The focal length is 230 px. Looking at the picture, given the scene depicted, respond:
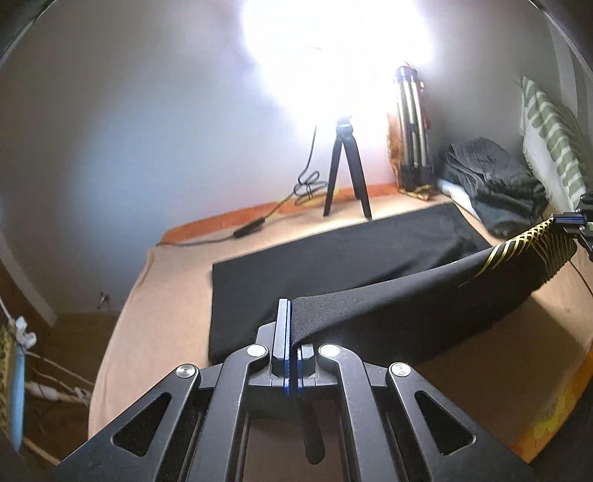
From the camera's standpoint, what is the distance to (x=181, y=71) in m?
0.34

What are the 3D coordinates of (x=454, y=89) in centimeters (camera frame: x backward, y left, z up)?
(-39.6, -44.9, 43.4)

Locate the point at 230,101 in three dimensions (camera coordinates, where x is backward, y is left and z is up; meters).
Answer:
(-0.405, 0.134, 0.310)

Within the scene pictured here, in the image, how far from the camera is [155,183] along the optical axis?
480mm

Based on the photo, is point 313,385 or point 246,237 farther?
point 246,237

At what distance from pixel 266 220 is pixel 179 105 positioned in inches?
12.97

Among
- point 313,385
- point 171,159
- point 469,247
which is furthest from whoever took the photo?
point 171,159

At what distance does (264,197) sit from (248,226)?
0.13 m

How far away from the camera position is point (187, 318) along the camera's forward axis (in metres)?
0.29

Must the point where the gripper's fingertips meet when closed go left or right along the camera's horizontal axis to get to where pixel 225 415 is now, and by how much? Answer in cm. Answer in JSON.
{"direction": "left", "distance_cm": 1.8}

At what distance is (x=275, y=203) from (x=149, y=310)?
1.155 feet

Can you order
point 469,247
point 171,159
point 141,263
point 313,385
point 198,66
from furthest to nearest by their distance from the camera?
point 141,263, point 171,159, point 198,66, point 469,247, point 313,385

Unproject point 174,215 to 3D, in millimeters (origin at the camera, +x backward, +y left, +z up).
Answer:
(-533, 306, 78)

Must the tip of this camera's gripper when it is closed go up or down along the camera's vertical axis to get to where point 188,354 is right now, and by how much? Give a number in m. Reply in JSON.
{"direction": "down", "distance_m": 0.100}

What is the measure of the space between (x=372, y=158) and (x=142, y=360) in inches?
22.48

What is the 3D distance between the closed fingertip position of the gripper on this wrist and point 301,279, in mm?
170

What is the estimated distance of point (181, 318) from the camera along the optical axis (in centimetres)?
29.1

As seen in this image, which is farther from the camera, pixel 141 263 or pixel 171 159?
pixel 141 263

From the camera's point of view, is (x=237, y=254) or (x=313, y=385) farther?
(x=237, y=254)

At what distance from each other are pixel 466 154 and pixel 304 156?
383 mm

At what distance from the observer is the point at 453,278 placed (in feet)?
0.41

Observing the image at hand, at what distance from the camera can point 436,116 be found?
456 millimetres

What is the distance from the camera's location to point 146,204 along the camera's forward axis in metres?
0.51

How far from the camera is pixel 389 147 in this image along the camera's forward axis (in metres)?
0.44

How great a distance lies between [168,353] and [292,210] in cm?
35.1

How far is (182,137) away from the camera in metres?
0.43

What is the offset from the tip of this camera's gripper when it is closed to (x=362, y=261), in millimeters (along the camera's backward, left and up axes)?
(-174, -96, 14)
